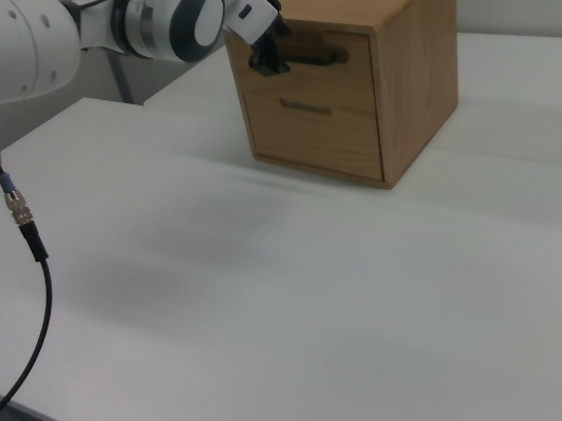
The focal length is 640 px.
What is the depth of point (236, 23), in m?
0.912
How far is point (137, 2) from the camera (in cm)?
83.3
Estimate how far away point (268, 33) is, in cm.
102.6
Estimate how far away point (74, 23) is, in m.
0.670
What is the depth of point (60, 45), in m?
0.642
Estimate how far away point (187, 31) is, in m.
0.818
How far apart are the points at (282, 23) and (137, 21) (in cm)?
32.7
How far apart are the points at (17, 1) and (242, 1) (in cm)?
34.7
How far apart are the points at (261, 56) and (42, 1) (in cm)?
40.5
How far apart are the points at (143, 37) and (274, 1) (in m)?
0.303
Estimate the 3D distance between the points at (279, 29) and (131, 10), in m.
0.337
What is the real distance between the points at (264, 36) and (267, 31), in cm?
1.1
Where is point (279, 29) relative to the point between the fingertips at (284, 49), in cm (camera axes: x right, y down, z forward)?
-0.9, -3.6, 0.2
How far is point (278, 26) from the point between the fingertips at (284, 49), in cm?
3.9
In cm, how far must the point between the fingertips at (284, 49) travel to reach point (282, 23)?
4.4
